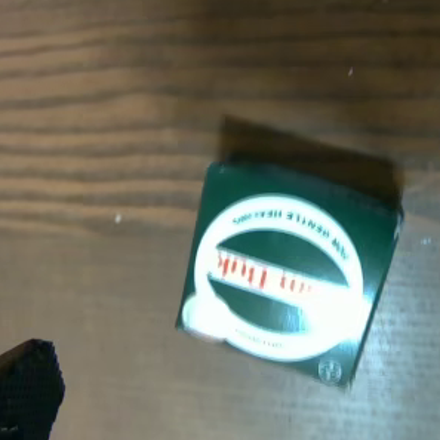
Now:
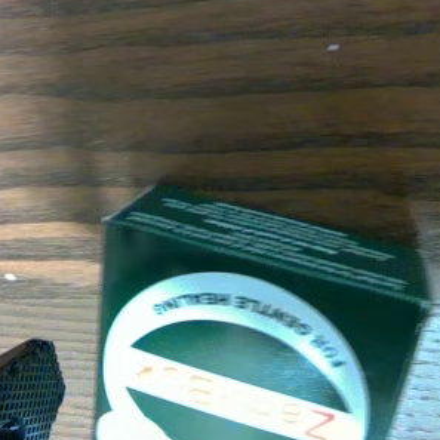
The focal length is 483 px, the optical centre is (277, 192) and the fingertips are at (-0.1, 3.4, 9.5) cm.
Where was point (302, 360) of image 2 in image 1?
[324, 255]
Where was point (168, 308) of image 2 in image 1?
[242, 220]
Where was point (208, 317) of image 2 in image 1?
[267, 226]
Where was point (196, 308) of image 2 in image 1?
[260, 220]
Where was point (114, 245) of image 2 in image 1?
[209, 182]
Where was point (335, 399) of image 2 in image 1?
[343, 280]
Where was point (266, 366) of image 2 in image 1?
[302, 259]
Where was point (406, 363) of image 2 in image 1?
[389, 259]
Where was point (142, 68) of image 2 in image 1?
[229, 81]
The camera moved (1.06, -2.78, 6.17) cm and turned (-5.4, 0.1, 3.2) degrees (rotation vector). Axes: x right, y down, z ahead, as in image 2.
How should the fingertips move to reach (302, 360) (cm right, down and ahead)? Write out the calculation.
Match in image 1: (324, 255)
Lens distortion: small
Corrected for the turn = (324, 255) rotated by (5.4, -0.1, -3.2) degrees = (325, 206)
Shift in y = 206 - 360 = -154 px
Pixels from centre = 206 - 192 = 14 px
Depth = (focal length × move down - pixels from centre × move ahead) / shift = (483 × (-2.78) - 14 × 6.17) / (-154) = (-1342.74 - 86.38) / (-154) = -1429.12 / (-154) = 9.3 cm
Right of the camera = (x - centre x) × depth / focal length = (302 - 277) × 9.3 / 483 = 0.5 cm
Down from the camera = (y - centre y) × depth / focal length = (360 - 192) × 9.3 / 483 = 3.2 cm
From the fingertips = (right, down, depth) - fingertips = (0.5, 3.2, 9.3) - (-0.1, 3.4, 9.5) = (0.6, -0.2, -0.2) cm
Is that point where the fingertips would close? yes
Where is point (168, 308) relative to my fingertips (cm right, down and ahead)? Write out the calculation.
Match in image 1: (242, 220)
Lens distortion: small
Corrected for the turn = (242, 220) rotated by (5.4, -0.1, -3.2) degrees = (242, 176)
Shift in y = 176 - 308 = -132 px
Pixels from centre = 176 - 192 = -16 px
Depth = (focal length × move down - pixels from centre × move ahead) / shift = (483 × (-2.78) - (-16) × 6.17) / (-132) = (-1342.74 - (-98.72)) / (-132) = -1244.02 / (-132) = 9.4 cm
Right of the camera = (x - centre x) × depth / focal length = (168 - 277) × 9.4 / 483 = -2.1 cm
Down from the camera = (y - centre y) × depth / focal length = (308 - 192) × 9.4 / 483 = 2.3 cm
From the fingertips = (right, down, depth) - fingertips = (-2.1, 2.3, 9.4) - (-0.1, 3.4, 9.5) = (-2.0, -1.1, -0.1) cm
Is that point where the fingertips would close? maybe
